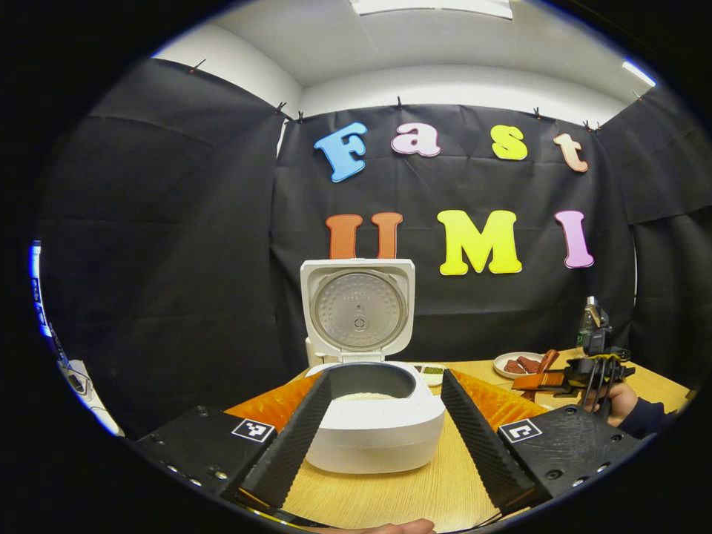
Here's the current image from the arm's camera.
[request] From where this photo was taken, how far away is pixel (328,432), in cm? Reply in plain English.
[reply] Pixel (328,432) lies at roughly 20.3cm from the camera.
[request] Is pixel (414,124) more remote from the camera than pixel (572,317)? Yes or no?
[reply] Yes
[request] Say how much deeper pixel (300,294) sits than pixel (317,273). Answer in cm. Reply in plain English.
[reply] The extra depth of pixel (300,294) over pixel (317,273) is 47.7cm.
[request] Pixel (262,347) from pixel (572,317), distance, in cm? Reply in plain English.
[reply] As the crow flies, pixel (262,347) to pixel (572,317) is 124.7cm.
